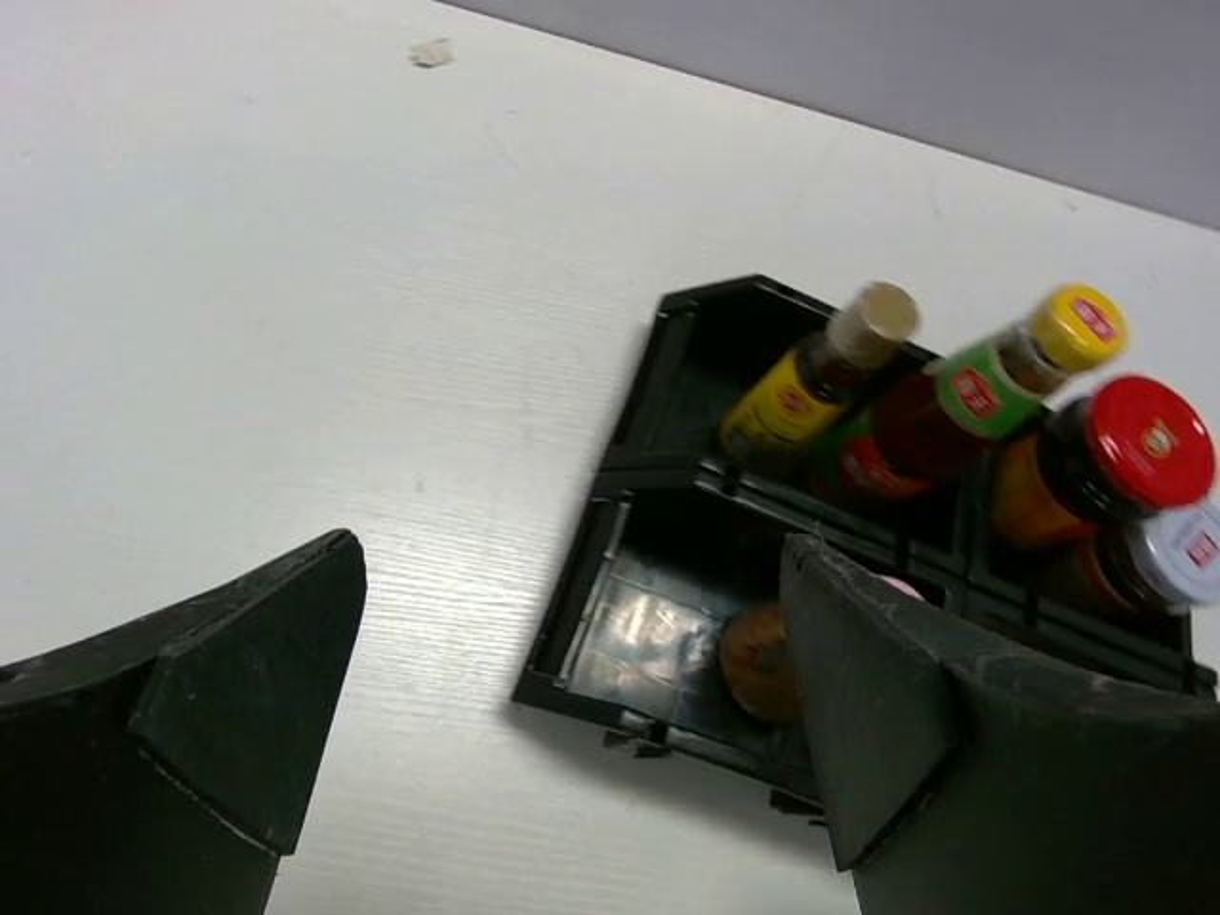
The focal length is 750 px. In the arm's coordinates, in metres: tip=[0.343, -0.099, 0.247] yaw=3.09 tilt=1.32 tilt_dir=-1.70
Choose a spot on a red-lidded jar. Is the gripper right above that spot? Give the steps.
Red-lidded jar: pixel (1118, 458)
Spot straight below the gripper: (455, 696)
Offset right in the image ≈ 0.266 m
Offset up in the image ≈ 0.091 m
Image right, in the arm's axes = (cos(yaw), sin(yaw)) = (cos(3.09), sin(3.09)) = (-0.999, 0.052)
Image up, in the arm's axes = (-sin(yaw), cos(yaw)) = (-0.052, -0.999)
Move = offset right × image right + offset up × image up = 0.266 × (-0.999, 0.052) + 0.091 × (-0.052, -0.999) = (-0.270, -0.077) m
Target = tip + move = (0.343, -0.099) + (-0.270, -0.077) = (0.073, -0.176) m
Length of the move = √((-0.270)² + (-0.077)²) = 0.281 m
Lined up (within 0.02 m)? 0.281 ≥ 0.02, so no
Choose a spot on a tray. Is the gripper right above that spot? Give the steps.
Tray: pixel (630, 412)
Spot straight below the gripper: (455, 696)
Offset right in the image ≈ 0.076 m
Offset up in the image ≈ 0.143 m
Image right, in the arm's axes = (cos(yaw), sin(yaw)) = (cos(3.09), sin(3.09)) = (-0.999, 0.052)
Image up, in the arm's axes = (-sin(yaw), cos(yaw)) = (-0.052, -0.999)
Move = offset right × image right + offset up × image up = 0.076 × (-0.999, 0.052) + 0.143 × (-0.052, -0.999) = (-0.083, -0.139) m
Target = tip + move = (0.343, -0.099) + (-0.083, -0.139) = (0.260, -0.238) m
Length of the move = √((-0.083)² + (-0.139)²) = 0.162 m
Lined up (within 0.02 m)? 0.162 ≥ 0.02, so no
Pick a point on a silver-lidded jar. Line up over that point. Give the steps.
Silver-lidded jar: pixel (1186, 555)
Spot straight below the gripper: (455, 696)
Offset right in the image ≈ 0.341 m
Offset up in the image ≈ 0.065 m
Image right, in the arm's axes = (cos(yaw), sin(yaw)) = (cos(3.09), sin(3.09)) = (-0.999, 0.052)
Image up, in the arm's axes = (-sin(yaw), cos(yaw)) = (-0.052, -0.999)
Move = offset right × image right + offset up × image up = 0.341 × (-0.999, 0.052) + 0.065 × (-0.052, -0.999) = (-0.344, -0.047) m
Target = tip + move = (0.343, -0.099) + (-0.344, -0.047) = (-0.001, -0.146) m
Length of the move = √((-0.344)² + (-0.047)²) = 0.347 m
Lined up already (within 0.02 m)? 0.347 ≥ 0.02, so no
